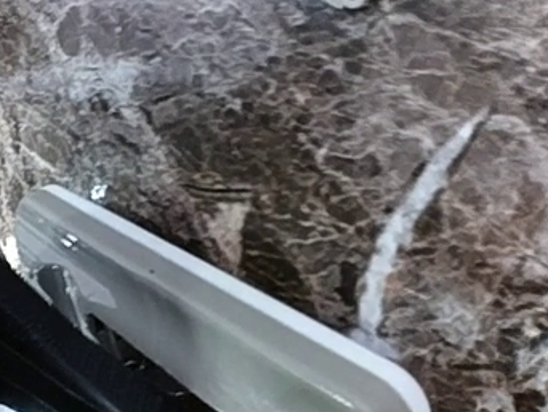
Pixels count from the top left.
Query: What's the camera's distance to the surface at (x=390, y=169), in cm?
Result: 9.1 centimeters
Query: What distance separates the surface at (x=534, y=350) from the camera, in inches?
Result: 3.0 inches
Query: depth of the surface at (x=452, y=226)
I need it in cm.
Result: 8.5 centimeters
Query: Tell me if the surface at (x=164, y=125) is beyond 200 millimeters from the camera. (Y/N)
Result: N
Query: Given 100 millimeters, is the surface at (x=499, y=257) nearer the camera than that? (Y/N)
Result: Y
